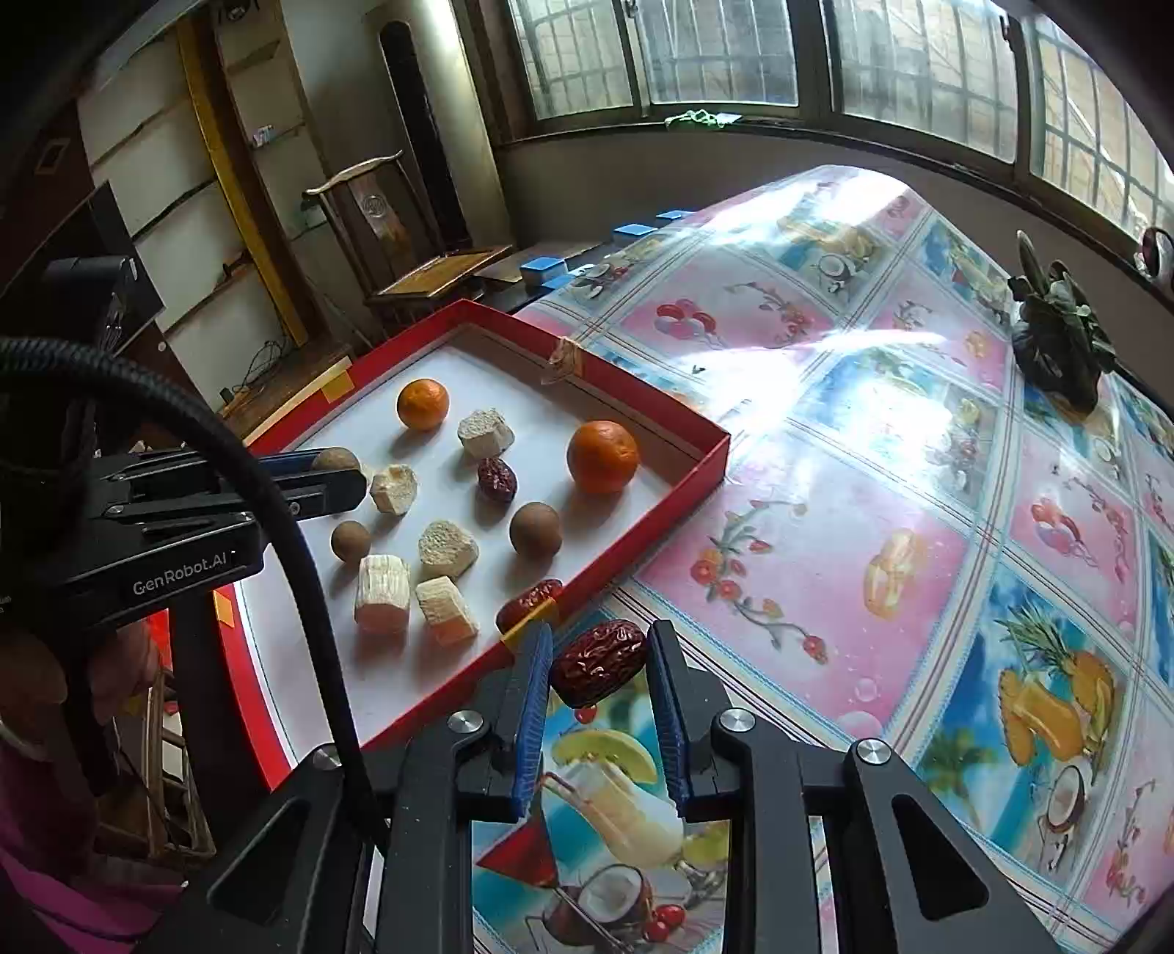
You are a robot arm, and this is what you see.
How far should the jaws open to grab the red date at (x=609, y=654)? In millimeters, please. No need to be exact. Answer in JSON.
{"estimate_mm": 17}
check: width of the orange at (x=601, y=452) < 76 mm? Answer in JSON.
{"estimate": true}
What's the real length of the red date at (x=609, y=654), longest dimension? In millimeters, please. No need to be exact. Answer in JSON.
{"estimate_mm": 27}
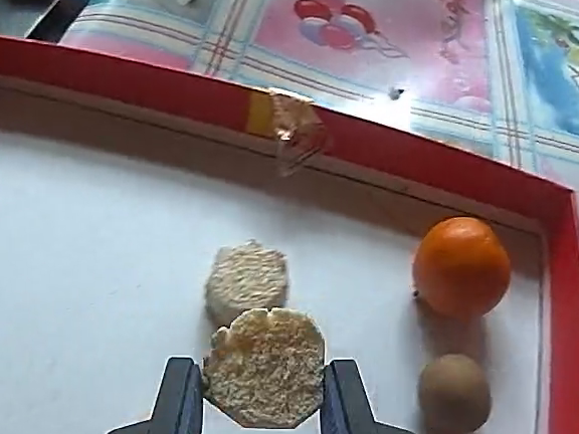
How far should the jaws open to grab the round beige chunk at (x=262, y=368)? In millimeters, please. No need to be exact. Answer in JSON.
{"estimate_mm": 23}
